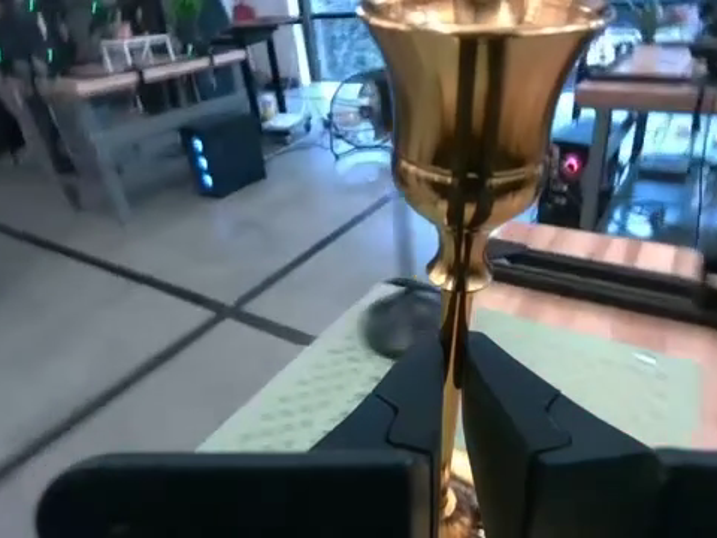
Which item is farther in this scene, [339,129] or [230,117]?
[339,129]

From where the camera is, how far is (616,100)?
160.7 cm

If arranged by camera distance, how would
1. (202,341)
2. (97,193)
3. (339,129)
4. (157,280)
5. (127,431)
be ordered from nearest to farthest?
(127,431) → (202,341) → (157,280) → (97,193) → (339,129)

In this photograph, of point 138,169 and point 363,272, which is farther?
point 138,169

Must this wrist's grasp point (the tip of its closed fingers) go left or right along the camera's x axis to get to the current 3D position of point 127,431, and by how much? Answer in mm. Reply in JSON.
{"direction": "left", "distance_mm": 828}

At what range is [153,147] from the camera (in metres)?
4.264

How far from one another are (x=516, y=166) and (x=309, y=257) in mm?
2678

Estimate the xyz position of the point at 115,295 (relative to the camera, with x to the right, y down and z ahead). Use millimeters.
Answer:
(-1266, 138, 2676)

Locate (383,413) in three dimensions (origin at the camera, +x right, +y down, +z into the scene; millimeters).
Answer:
(4, 20, 68)

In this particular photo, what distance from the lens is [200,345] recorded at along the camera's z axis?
7.093 ft

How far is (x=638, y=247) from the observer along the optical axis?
2.245 feet

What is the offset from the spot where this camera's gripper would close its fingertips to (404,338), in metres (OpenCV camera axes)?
(0.009, 0.025, 0.210)

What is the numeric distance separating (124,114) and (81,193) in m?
0.828

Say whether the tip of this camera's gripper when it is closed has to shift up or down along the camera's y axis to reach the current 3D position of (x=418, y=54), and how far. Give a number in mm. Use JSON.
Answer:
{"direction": "up", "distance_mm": 53}

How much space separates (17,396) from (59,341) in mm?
363

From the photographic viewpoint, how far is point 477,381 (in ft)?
0.268

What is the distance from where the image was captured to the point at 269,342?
2.110m

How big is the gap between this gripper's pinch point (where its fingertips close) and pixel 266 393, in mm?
230

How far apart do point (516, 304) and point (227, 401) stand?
1464 mm

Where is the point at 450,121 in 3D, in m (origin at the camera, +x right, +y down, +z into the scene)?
(0.015, -0.024, 0.077)

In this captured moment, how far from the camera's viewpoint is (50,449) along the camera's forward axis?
176.5 centimetres

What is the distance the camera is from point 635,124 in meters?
2.500

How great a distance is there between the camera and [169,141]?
170.79 inches

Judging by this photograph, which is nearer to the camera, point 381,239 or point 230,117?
point 381,239

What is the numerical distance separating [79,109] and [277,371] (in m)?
2.366

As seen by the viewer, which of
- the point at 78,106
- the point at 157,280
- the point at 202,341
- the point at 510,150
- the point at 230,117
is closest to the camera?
the point at 510,150

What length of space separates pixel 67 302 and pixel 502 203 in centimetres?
300.5
